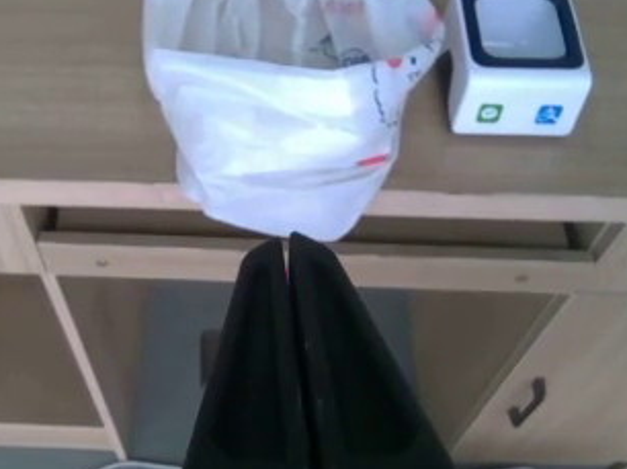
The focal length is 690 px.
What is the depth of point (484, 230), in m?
0.623
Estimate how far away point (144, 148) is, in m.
0.548
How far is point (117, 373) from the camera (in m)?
1.028
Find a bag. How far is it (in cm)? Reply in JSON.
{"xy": [289, 17], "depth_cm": 63.7}
